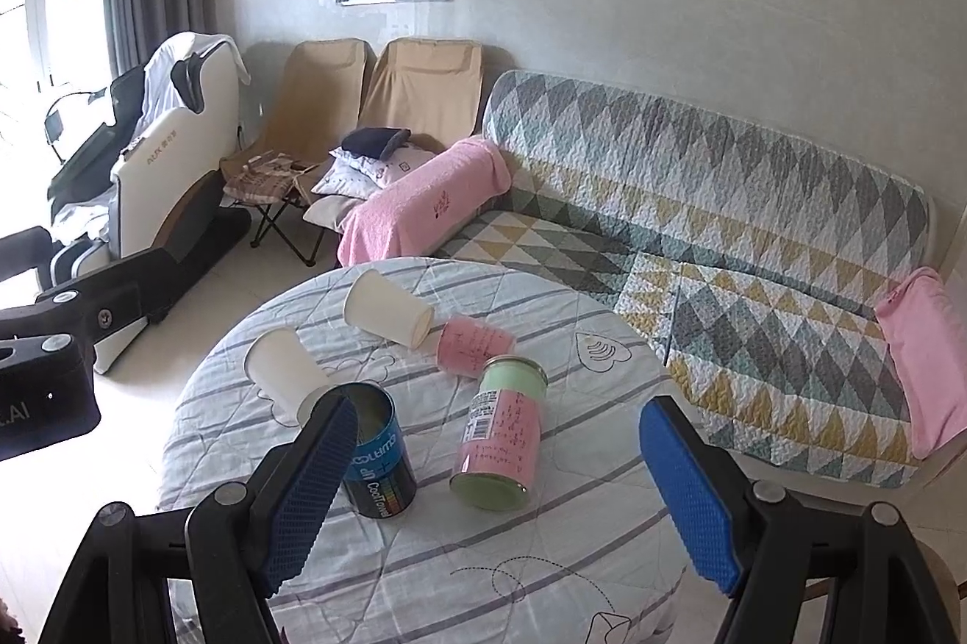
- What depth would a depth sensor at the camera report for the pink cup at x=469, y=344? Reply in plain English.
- 45 centimetres or so.
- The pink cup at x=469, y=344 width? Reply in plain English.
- I'd estimate 6 centimetres.
